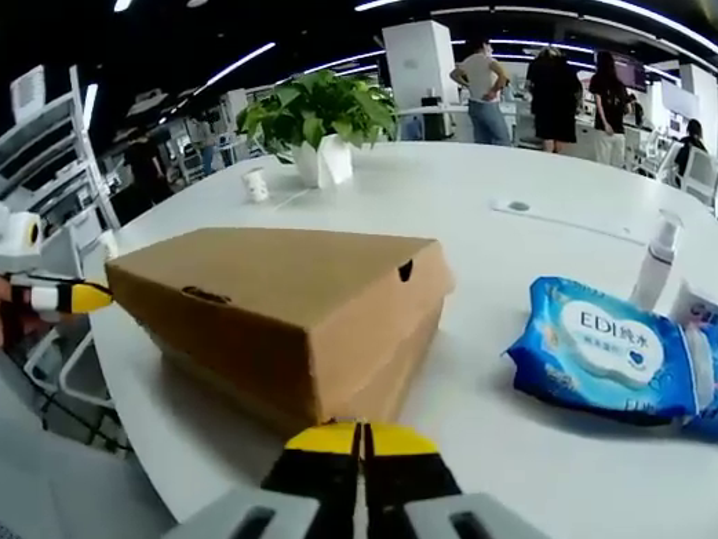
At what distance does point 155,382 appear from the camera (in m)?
0.25

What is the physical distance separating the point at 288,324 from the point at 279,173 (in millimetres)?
1011

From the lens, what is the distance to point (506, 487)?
0.13 metres

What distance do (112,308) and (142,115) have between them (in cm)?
646.5

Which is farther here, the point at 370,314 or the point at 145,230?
the point at 145,230

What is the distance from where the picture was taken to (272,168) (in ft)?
3.65

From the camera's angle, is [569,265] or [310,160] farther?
[310,160]

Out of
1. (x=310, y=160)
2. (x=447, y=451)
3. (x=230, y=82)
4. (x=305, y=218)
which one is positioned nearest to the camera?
(x=447, y=451)

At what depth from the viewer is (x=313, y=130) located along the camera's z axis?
0.53m

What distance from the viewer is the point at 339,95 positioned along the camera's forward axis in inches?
22.60

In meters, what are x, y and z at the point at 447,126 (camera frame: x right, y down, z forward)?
(1.389, -2.301, 4.082)

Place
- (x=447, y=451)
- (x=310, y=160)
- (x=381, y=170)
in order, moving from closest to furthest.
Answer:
(x=447, y=451)
(x=310, y=160)
(x=381, y=170)

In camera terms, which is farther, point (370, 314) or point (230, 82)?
point (230, 82)

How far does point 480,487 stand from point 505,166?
2.453 ft

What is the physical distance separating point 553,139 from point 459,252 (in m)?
2.61

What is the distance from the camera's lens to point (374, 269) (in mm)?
131

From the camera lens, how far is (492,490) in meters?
0.13

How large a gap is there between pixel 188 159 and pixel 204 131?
1.13 meters

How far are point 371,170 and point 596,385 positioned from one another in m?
0.74

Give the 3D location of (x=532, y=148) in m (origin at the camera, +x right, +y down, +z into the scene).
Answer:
(1.770, -1.276, 2.417)

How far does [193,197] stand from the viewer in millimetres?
1051

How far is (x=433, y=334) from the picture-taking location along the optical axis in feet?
0.80

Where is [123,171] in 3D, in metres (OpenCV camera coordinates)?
(-3.517, -1.534, 3.109)
